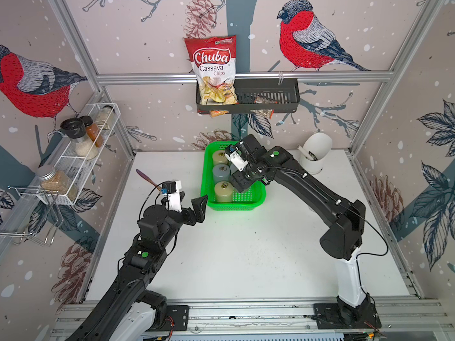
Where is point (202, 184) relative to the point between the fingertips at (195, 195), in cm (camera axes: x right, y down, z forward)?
-0.3, -2.2, 21.8
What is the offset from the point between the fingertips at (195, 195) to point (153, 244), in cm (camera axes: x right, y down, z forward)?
-7.7, 10.4, -18.1
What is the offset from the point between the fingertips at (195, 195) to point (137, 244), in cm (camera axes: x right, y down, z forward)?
-12.3, 10.7, -16.6
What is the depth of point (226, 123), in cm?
116.3
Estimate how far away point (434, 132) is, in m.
0.772
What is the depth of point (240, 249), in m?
0.895
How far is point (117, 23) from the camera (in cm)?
81.0
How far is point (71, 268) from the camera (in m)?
0.816
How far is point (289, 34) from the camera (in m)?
0.864
